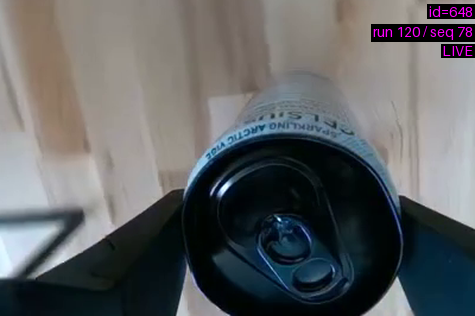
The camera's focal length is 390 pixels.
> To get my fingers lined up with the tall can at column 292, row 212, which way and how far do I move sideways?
0.003 metres to the left
